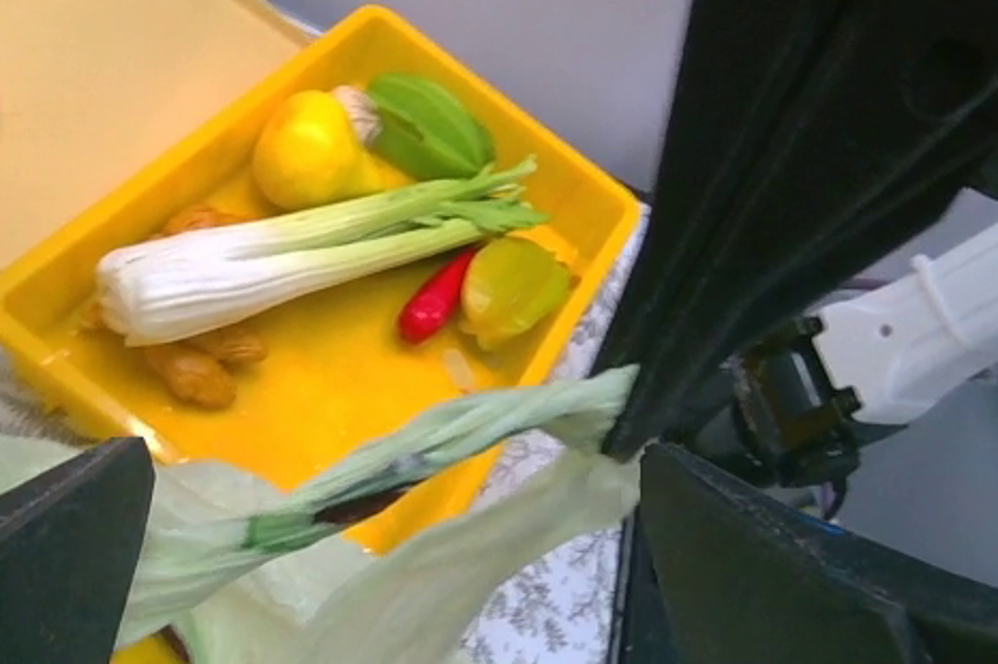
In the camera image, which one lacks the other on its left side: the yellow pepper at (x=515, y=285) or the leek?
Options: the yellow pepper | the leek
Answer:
the leek
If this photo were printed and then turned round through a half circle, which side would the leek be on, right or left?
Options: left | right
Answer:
right
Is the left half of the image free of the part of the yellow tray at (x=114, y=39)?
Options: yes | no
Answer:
no
